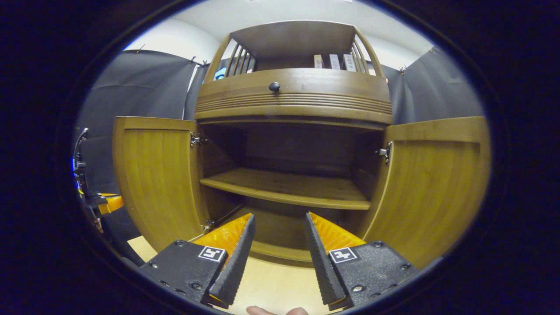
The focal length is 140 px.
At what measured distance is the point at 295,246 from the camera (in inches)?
19.01

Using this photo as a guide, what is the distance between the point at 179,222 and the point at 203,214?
121 mm

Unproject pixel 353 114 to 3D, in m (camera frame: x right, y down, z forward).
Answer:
(0.159, -0.115, 0.264)

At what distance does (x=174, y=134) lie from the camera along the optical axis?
0.311m

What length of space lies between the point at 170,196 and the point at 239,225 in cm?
35.2

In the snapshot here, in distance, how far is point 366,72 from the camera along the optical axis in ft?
1.144

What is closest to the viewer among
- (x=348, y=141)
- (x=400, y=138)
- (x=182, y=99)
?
(x=400, y=138)

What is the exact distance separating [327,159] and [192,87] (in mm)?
1551

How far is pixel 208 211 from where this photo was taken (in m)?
0.480

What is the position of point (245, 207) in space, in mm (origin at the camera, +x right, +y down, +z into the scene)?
(-212, 315, 782)

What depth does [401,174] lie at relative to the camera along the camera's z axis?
7.89 inches

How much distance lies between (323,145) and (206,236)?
2.104 ft

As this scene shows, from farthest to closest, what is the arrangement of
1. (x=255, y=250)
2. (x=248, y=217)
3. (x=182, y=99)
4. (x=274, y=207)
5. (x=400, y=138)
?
(x=182, y=99) > (x=274, y=207) > (x=255, y=250) > (x=400, y=138) > (x=248, y=217)

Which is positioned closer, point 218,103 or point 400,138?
point 400,138

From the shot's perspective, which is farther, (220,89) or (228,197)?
(228,197)

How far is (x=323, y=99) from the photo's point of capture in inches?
10.81

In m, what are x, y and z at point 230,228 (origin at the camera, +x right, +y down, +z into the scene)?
(-0.047, 0.071, 0.110)

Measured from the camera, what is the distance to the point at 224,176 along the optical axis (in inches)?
20.26

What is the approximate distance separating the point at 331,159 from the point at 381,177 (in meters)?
0.379

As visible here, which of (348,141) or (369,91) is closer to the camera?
(369,91)

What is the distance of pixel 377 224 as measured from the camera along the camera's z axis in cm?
24.5

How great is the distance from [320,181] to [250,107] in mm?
413

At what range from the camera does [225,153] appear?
57.8cm
